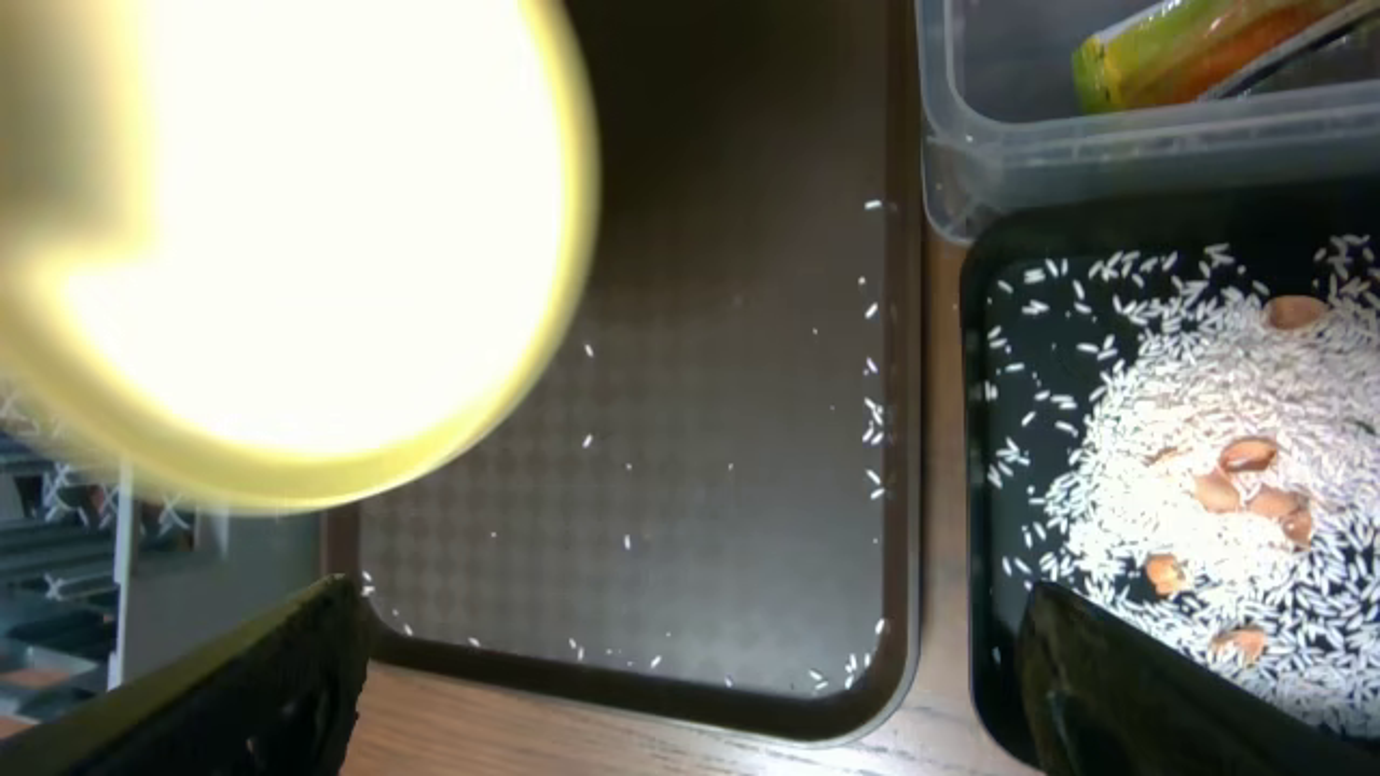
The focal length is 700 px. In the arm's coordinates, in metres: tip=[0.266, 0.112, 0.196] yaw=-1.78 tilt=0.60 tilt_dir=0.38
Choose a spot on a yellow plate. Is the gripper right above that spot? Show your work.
Yellow plate: at (298, 169)
Spot straight below the gripper: (859, 500)
Error right in the picture ≈ -0.136 m
Error up in the picture ≈ 0.100 m
Picture right, in the arm's axes = (cos(yaw), sin(yaw)) = (cos(-1.78), sin(-1.78)) = (-0.208, -0.978)
Picture up, in the arm's axes = (-sin(yaw), cos(yaw)) = (0.978, -0.208)
Move = error right × picture right + error up × picture up = -0.136 × (-0.208, -0.978) + 0.100 × (0.978, -0.208) = (0.126, 0.112) m
Target = tip + move = (0.266, 0.112) + (0.126, 0.112) = (0.392, 0.224) m
Distance to move = √(0.126² + 0.112²) = 0.169 m
Lined up (within 0.02 m)? 0.169 ≥ 0.02, so no
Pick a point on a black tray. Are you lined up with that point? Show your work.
Black tray: at (1277, 223)
Spot straight below the gripper: (859, 500)
Error right in the picture ≈ 0.141 m
Error up in the picture ≈ 0.101 m
Picture right, in the arm's axes = (cos(yaw), sin(yaw)) = (cos(-1.78), sin(-1.78)) = (-0.208, -0.978)
Picture up, in the arm's axes = (-sin(yaw), cos(yaw)) = (0.978, -0.208)
Move = error right × picture right + error up × picture up = 0.141 × (-0.208, -0.978) + 0.101 × (0.978, -0.208) = (0.069, -0.159) m
Target = tip + move = (0.266, 0.112) + (0.069, -0.159) = (0.335, -0.047) m
Distance to move = √(0.069² + (-0.159)²) = 0.173 m
Lined up (within 0.02 m)? 0.173 ≥ 0.02, so no
